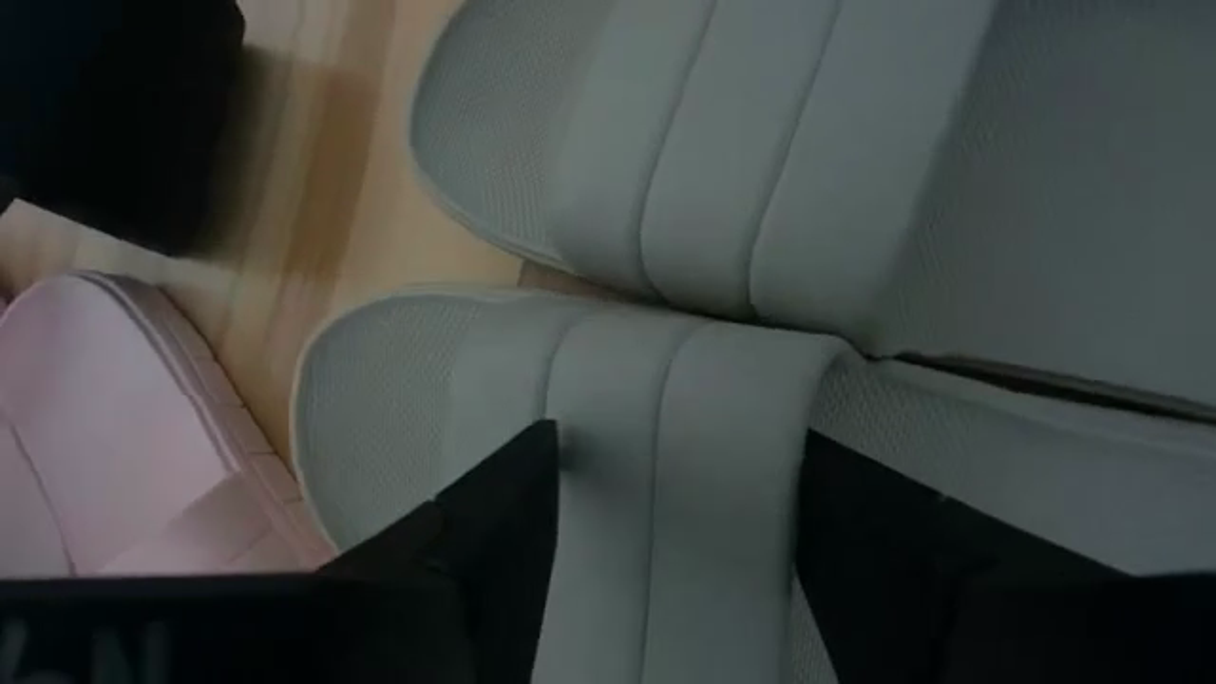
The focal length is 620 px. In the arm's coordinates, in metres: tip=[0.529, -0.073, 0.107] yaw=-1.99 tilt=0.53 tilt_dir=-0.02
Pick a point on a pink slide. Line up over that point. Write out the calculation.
Pink slide: at (149, 491)
Going straight down, the gripper lands at: (669, 455)
Error right in the picture ≈ -0.216 m
Error up in the picture ≈ -0.017 m
Picture right, in the arm's axes = (cos(yaw), sin(yaw)) = (cos(-1.99), sin(-1.99)) = (-0.407, -0.913)
Picture up, in the arm's axes = (-sin(yaw), cos(yaw)) = (0.913, -0.407)
Move = error right × picture right + error up × picture up = -0.216 × (-0.407, -0.913) + (-0.017) × (0.913, -0.407) = (0.072, 0.204) m
Target = tip + move = (0.529, -0.073) + (0.072, 0.204) = (0.601, 0.131) m
Length of the move = √(0.072² + 0.204²) = 0.216 m
Lined up already (within 0.02 m)? 0.216 ≥ 0.02, so no
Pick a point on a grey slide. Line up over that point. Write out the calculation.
Grey slide: at (901, 173)
Going straight down, the gripper lands at: (669, 455)
Error right in the picture ≈ 0.041 m
Error up in the picture ≈ 0.047 m
Picture right, in the arm's axes = (cos(yaw), sin(yaw)) = (cos(-1.99), sin(-1.99)) = (-0.407, -0.913)
Picture up, in the arm's axes = (-sin(yaw), cos(yaw)) = (0.913, -0.407)
Move = error right × picture right + error up × picture up = 0.041 × (-0.407, -0.913) + 0.047 × (0.913, -0.407) = (0.026, -0.057) m
Target = tip + move = (0.529, -0.073) + (0.026, -0.057) = (0.555, -0.130) m
Length of the move = √(0.026² + (-0.057)²) = 0.063 m
Lined up already (within 0.02 m)? 0.063 ≥ 0.02, so no
